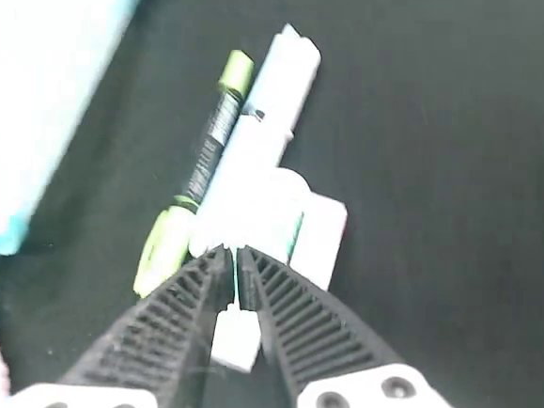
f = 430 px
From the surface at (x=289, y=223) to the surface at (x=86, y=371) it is 115mm.
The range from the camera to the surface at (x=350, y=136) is 222mm.
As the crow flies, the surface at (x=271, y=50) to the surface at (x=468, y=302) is 160mm.
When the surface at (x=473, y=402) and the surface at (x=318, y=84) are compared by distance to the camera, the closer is the surface at (x=473, y=402).
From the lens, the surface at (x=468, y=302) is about 193mm away.
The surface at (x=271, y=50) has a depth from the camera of 232mm.
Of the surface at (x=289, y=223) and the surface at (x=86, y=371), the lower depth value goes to the surface at (x=86, y=371).
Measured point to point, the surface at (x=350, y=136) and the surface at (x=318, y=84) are 37mm apart.
